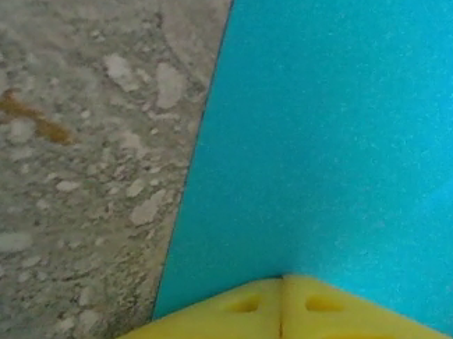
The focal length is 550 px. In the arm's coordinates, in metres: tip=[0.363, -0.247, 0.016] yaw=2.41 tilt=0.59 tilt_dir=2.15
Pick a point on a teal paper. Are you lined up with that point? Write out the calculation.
Teal paper: pixel (411, 105)
Going straight down, the gripper lands at: (272, 303)
Gap right in the image: about 0.022 m
Gap up in the image: about 0.036 m
Image right, in the arm's axes = (cos(yaw), sin(yaw)) = (cos(2.41), sin(2.41)) = (-0.744, 0.668)
Image up, in the arm's axes = (-sin(yaw), cos(yaw)) = (-0.668, -0.744)
Move = gap right * image right + gap up * image up = 0.022 * (-0.744, 0.668) + 0.036 * (-0.668, -0.744) = (-0.040, -0.012) m
New position = tip + move = (0.363, -0.247) + (-0.040, -0.012) = (0.323, -0.259) m
Distance to move = sqrt((-0.040)^2 + (-0.012)^2) = 0.042 m
Lined up (within 0.02 m)? 0.042 >= 0.02, so no
